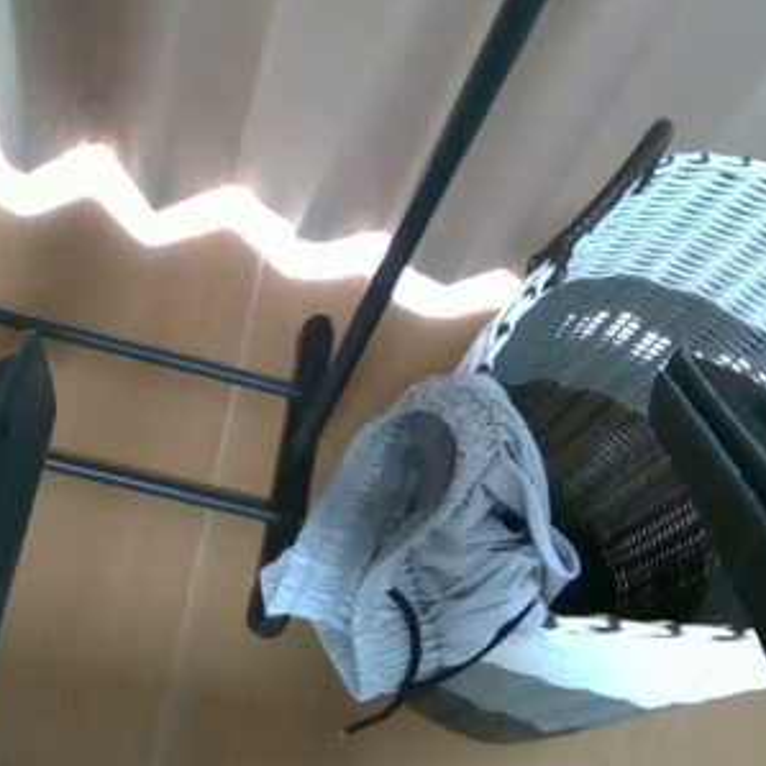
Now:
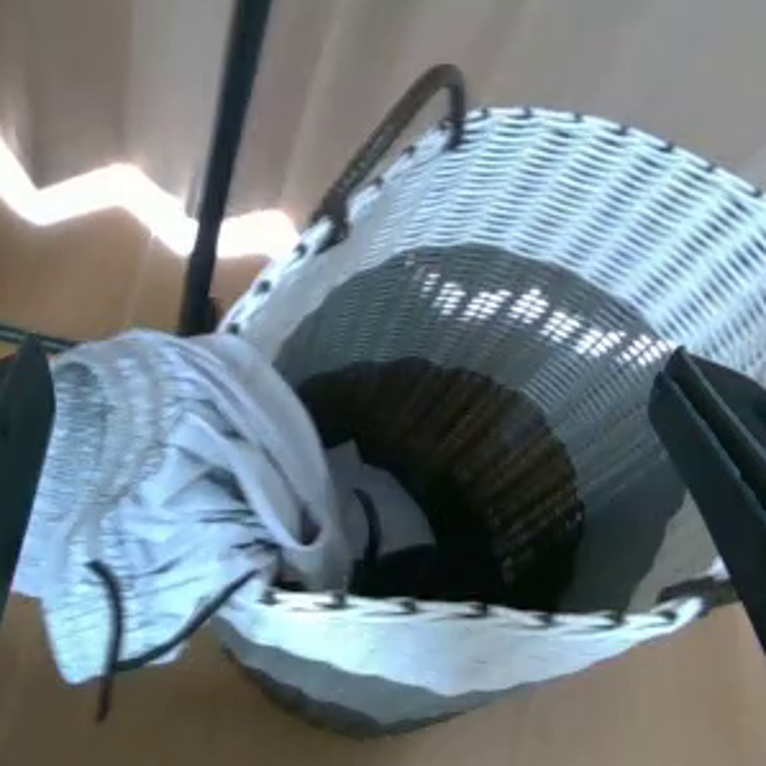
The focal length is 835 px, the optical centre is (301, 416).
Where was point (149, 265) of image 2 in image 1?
[260, 285]
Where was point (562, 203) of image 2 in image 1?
[713, 239]
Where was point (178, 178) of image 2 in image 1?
[291, 201]
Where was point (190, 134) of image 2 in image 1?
[308, 160]
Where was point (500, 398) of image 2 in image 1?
[619, 417]
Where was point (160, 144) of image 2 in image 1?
[273, 169]
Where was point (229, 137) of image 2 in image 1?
[435, 175]
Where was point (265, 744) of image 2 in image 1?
[400, 751]
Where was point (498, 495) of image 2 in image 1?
[610, 510]
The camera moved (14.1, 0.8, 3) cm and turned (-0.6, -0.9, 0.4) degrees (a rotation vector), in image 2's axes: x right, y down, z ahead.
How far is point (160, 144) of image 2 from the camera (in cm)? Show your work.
Same point in image 1: (273, 169)
Lens distortion: small
Corrected for the turn = (273, 169) rotated by (0.6, 0.9, -0.4) degrees = (284, 160)
Disparity in x = 284 - 160 = 124 px
Pixels from centre = 284 - 301 = -17 px
Depth = (focal length * move right - pixels from centre * move ahead) / disparity = (835 * 14.1 - (-17) * 3) / 124 = (11773.5 - (-51)) / 124 = 11824.5 / 124 = 95.4 cm
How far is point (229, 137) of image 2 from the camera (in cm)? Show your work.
Same point in image 1: (435, 175)
Lens distortion: small
Corrected for the turn = (435, 175) rotated by (0.6, 0.9, -0.4) degrees = (447, 164)
Disparity in x = 447 - 229 = 218 px
Pixels from centre = 447 - 301 = 146 px
Depth = (focal length * move right - pixels from centre * move ahead) / disparity = (835 * 14.1 - 146 * 3) / 218 = (11773.5 - 438) / 218 = 11335.5 / 218 = 52.0 cm
